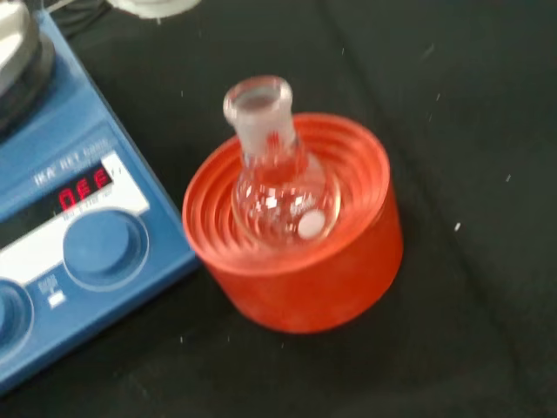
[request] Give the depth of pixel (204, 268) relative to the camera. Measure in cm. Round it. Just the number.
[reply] 28
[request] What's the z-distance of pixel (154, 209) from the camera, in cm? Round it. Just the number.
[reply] 26
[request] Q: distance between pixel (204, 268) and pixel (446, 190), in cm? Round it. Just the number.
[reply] 13
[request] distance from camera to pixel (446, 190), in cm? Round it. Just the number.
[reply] 27
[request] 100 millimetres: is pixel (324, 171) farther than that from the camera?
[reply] yes
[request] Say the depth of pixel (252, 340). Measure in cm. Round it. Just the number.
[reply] 24
